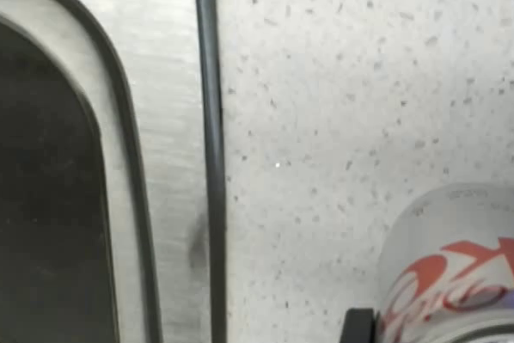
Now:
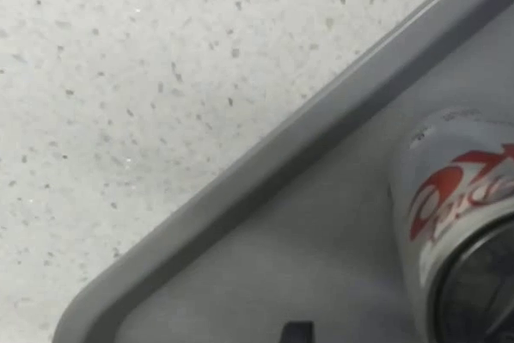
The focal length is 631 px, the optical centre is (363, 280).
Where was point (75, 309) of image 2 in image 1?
out of view
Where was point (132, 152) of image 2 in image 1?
out of view
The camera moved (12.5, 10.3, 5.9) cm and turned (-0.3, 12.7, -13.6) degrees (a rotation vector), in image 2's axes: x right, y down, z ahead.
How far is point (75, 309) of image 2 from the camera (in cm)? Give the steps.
In image 1: out of view, so can't triangulate
Depth: about 24.9 cm
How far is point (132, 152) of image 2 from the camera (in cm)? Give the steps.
In image 1: out of view, so can't triangulate
Depth: about 23.8 cm
